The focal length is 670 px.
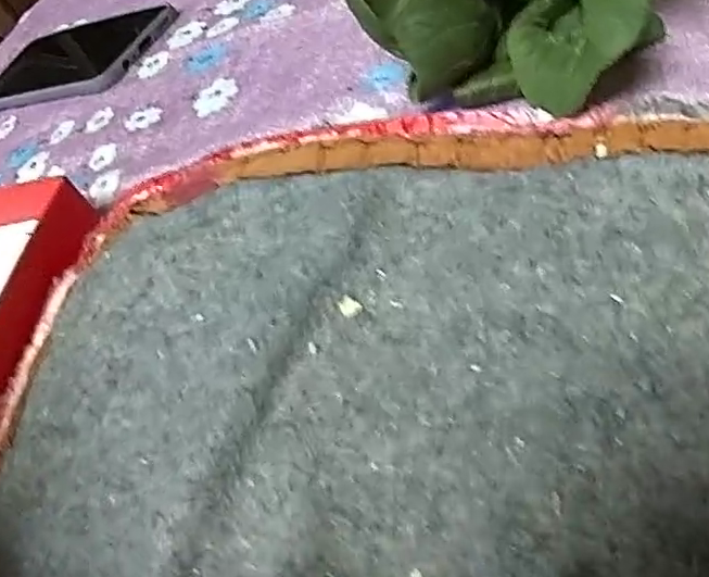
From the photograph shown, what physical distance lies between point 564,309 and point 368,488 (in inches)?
2.62

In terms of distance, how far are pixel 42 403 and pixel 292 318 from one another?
0.092 meters

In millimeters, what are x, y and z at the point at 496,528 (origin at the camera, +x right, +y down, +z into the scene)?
(31, 51, 137)

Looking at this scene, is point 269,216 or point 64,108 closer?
point 269,216

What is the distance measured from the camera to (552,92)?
0.201m

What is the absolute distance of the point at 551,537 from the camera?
131mm

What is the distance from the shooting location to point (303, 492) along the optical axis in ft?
0.514

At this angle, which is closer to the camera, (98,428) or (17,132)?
(98,428)

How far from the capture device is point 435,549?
138mm

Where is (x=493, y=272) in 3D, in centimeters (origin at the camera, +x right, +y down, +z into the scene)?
(3.7, -0.5, 17.6)

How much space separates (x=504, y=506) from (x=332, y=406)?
0.052 metres

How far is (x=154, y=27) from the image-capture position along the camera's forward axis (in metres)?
0.367

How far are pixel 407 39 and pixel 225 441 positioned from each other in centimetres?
13.5

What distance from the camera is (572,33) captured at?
0.202 meters

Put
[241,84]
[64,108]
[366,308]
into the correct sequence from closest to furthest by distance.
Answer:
[366,308] < [241,84] < [64,108]

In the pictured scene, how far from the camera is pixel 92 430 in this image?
0.627ft

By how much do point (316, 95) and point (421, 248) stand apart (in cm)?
10.9

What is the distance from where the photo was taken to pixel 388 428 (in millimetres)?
161

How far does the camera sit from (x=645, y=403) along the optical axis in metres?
0.142

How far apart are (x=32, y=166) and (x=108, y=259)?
14.4 cm

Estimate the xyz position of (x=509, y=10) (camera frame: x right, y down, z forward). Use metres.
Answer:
(0.054, -0.101, 0.219)

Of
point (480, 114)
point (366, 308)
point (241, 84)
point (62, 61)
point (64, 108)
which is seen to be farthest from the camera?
point (62, 61)

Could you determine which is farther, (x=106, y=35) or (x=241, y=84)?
(x=106, y=35)
